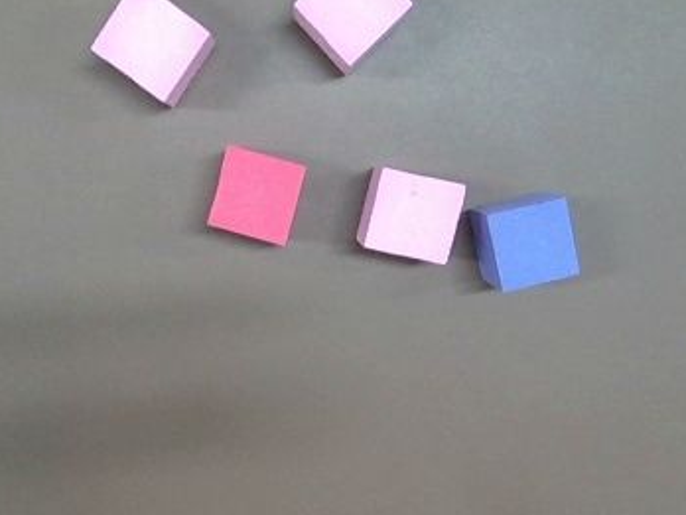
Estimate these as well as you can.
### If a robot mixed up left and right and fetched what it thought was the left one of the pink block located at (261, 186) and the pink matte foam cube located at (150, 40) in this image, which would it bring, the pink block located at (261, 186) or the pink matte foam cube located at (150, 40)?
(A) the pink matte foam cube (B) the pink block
B

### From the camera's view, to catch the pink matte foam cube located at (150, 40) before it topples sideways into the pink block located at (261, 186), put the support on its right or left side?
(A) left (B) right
B

